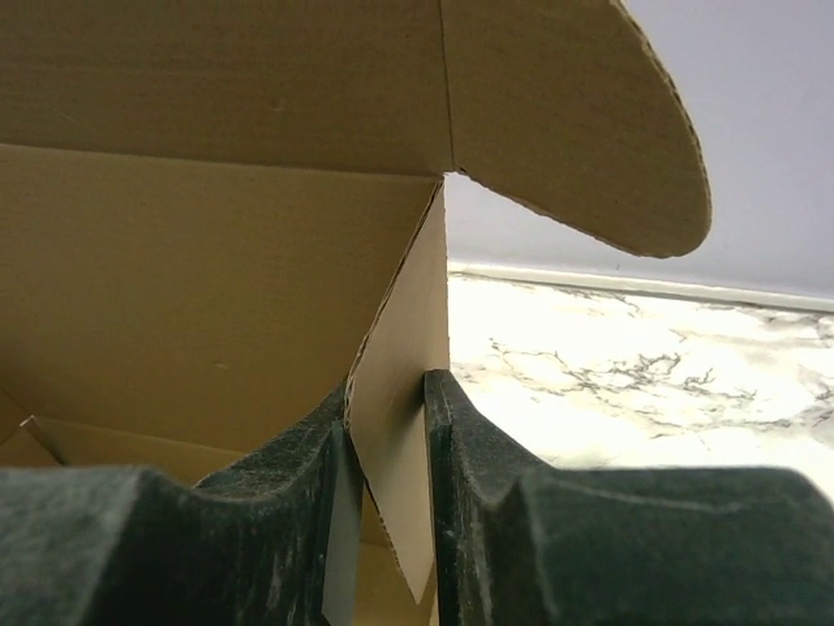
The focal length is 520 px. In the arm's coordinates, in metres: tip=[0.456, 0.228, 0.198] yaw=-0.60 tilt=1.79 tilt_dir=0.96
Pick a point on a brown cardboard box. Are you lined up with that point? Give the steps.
Brown cardboard box: pixel (224, 238)
Where the gripper would land, going straight down: (396, 378)
Error right in the picture ≈ -0.056 m
Error up in the picture ≈ 0.045 m
Picture right, in the arm's axes = (cos(yaw), sin(yaw)) = (cos(-0.60), sin(-0.60)) = (0.825, -0.565)
Picture up, in the arm's axes = (-sin(yaw), cos(yaw)) = (0.565, 0.825)
Move = error right × picture right + error up × picture up = -0.056 × (0.825, -0.565) + 0.045 × (0.565, 0.825) = (-0.021, 0.069) m
Goal = tip + move = (0.456, 0.228) + (-0.021, 0.069) = (0.435, 0.297) m
Length of the move = √((-0.021)² + 0.069²) = 0.072 m
Lined up (within 0.02 m)? 0.072 ≥ 0.02, so no
